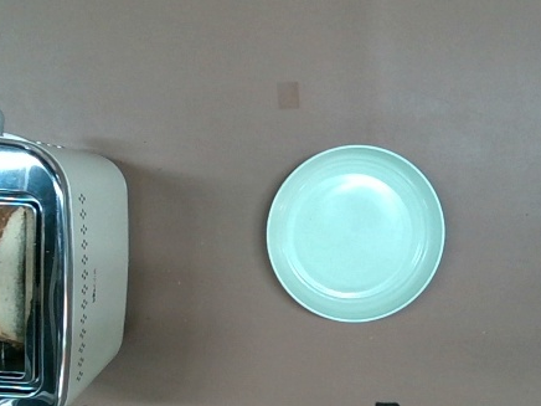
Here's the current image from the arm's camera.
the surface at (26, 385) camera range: 0.385 m.
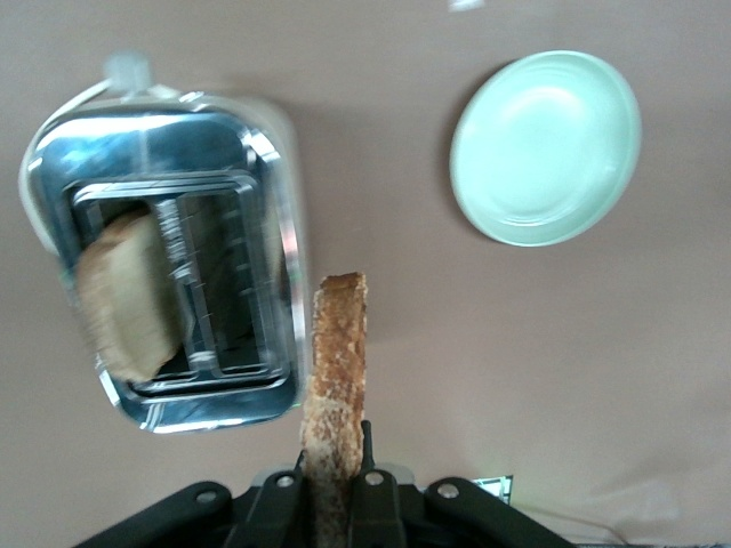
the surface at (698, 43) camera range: 0.454 m.
